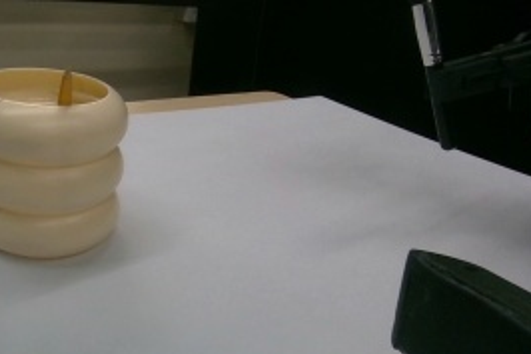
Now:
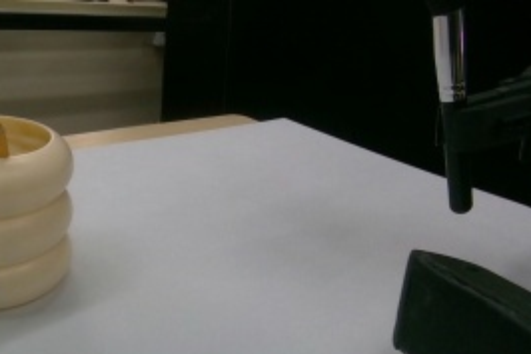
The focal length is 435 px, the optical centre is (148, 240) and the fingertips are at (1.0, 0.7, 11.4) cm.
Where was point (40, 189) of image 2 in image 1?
[98, 139]
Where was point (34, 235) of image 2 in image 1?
[88, 186]
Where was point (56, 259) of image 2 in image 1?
[105, 213]
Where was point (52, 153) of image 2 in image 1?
[111, 105]
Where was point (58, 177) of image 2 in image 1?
[115, 129]
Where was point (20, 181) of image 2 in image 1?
[80, 130]
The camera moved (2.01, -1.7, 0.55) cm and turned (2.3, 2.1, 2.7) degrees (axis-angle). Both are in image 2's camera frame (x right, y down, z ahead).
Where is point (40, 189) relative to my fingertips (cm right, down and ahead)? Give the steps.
Same point in image 1: (98, 139)
Lens distortion: small
Corrected for the turn = (98, 139) rotated by (-2.3, -2.1, -2.7) degrees = (78, 160)
Parallax in x = 78 - 40 = 38 px
Pixels from centre = 78 - 148 = -70 px
Depth = (focal length * move right - pixels from centre * move ahead) / parallax = (435 * 2.01 - (-70) * 0.55) / 38 = (874.35 - (-38.5)) / 38 = 912.85 / 38 = 24.0 cm
Right of the camera = (x - centre x) * depth / focal length = (40 - 148) * 24.0 / 435 = -6.0 cm
Down from the camera = (y - centre y) * depth / focal length = (189 - 240) * 24.0 / 435 = -2.8 cm
From the fingertips = (right, down, depth) - fingertips = (-6.0, -2.8, 24.0) - (1.0, 0.7, 11.4) = (-7.0, -3.5, 12.6) cm
Is that point where the fingertips would close? no
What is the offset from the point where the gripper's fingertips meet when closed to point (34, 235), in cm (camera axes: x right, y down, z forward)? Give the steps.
Same point in image 1: (88, 186)
Lens distortion: small
Corrected for the turn = (88, 186) rotated by (-2.3, -2.1, -2.7) degrees = (70, 207)
Parallax in x = 70 - 34 = 36 px
Pixels from centre = 70 - 148 = -78 px
Depth = (focal length * move right - pixels from centre * move ahead) / parallax = (435 * 2.01 - (-78) * 0.55) / 36 = (874.35 - (-42.9)) / 36 = 917.25 / 36 = 25.5 cm
Right of the camera = (x - centre x) * depth / focal length = (34 - 148) * 25.5 / 435 = -6.7 cm
Down from the camera = (y - centre y) * depth / focal length = (235 - 240) * 25.5 / 435 = -0.3 cm
From the fingertips = (right, down, depth) - fingertips = (-6.7, -0.3, 25.5) - (1.0, 0.7, 11.4) = (-7.7, -1.0, 14.1) cm
Is that point where the fingertips would close? no
